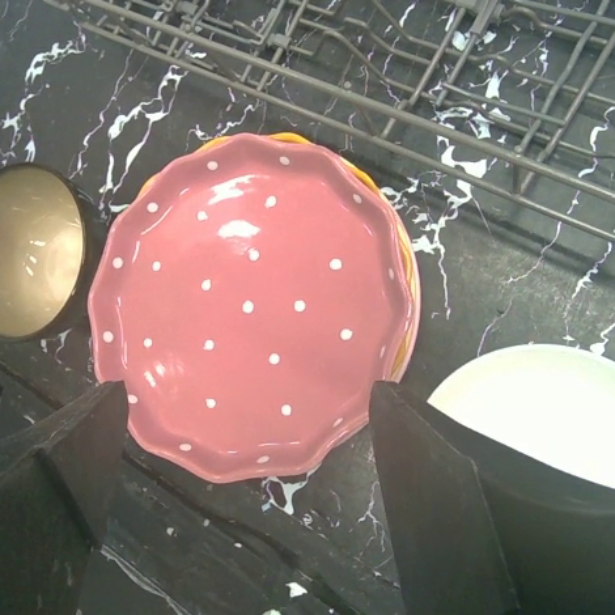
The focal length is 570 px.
Would the gripper still be short of the white bowl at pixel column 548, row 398 after advancing 11 cm in the direction it points? Write 1 for yes and 0 for no.
0

Operator question: is the white bowl on the right of the gripper? Write 1 for yes and 0 for no.
1

Estimate the distance between the fingertips and the pink dotted plate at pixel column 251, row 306.
18.4 cm

